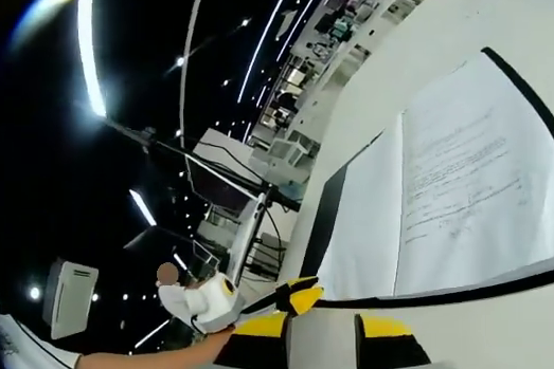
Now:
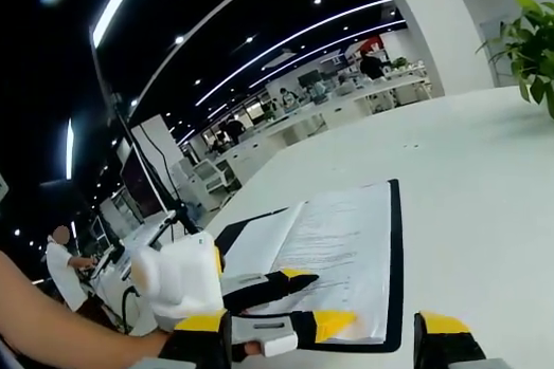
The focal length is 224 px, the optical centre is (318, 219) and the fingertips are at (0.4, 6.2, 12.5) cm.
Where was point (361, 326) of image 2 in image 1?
out of view
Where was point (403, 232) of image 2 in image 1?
[536, 93]
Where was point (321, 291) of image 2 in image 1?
[486, 205]
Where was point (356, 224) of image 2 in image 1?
[481, 103]
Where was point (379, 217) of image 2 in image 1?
[501, 85]
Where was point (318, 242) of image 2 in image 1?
[446, 145]
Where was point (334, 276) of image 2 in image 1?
[491, 179]
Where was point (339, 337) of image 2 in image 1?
[536, 260]
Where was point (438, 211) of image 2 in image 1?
out of view
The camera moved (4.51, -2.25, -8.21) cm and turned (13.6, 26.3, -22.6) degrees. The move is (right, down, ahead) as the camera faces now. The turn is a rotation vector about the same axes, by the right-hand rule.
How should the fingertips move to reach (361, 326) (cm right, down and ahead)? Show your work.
Same point in image 1: out of view, so can't triangulate
Estimated depth ≈ 19.6 cm
Right of the camera ≈ 4.1 cm
Down from the camera ≈ 10.4 cm
Offset = (right, down, depth) − fingertips = (4.1, 10.4, 19.6) − (0.4, 6.2, 12.5) = (3.7, 4.2, 7.1) cm
If I closed now, would that point be between the fingertips? no
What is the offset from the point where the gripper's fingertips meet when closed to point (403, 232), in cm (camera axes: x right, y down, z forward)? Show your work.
Same point in image 1: (536, 93)
Lens distortion: too large to triangulate
Estimated depth ≈ 29.4 cm
Right of the camera ≈ 11.7 cm
Down from the camera ≈ 1.7 cm
Offset = (right, down, depth) − fingertips = (11.7, 1.7, 29.4) − (0.4, 6.2, 12.5) = (11.3, -4.5, 16.9) cm
If I closed now, would that point be between the fingertips? no
